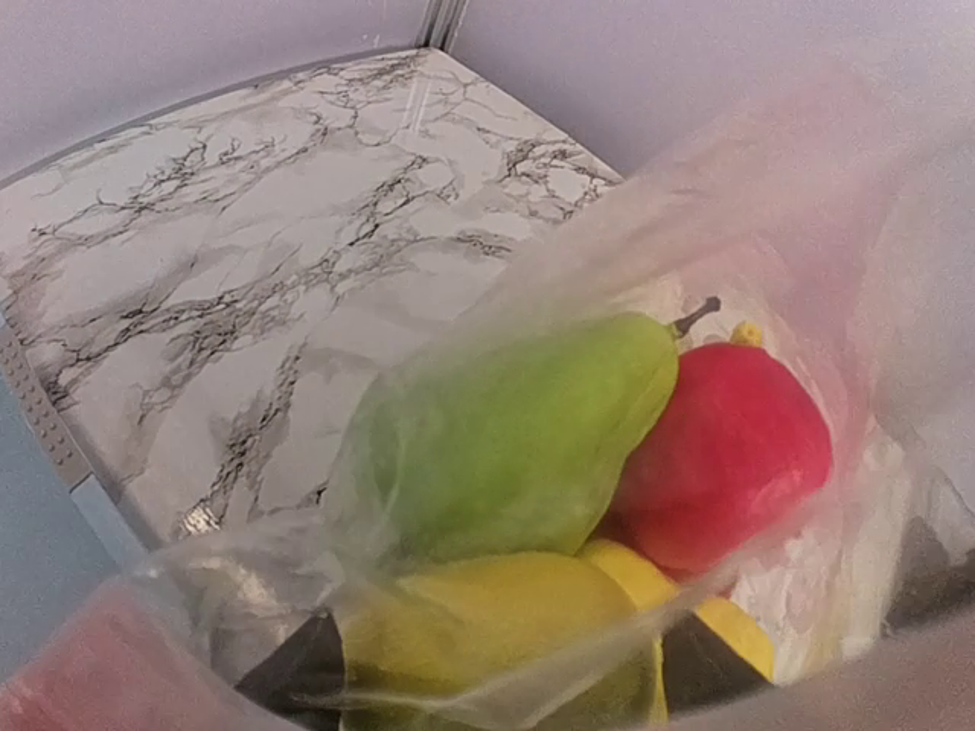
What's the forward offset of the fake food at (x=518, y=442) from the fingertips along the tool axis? 4.3 centimeters
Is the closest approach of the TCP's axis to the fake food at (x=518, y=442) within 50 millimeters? yes
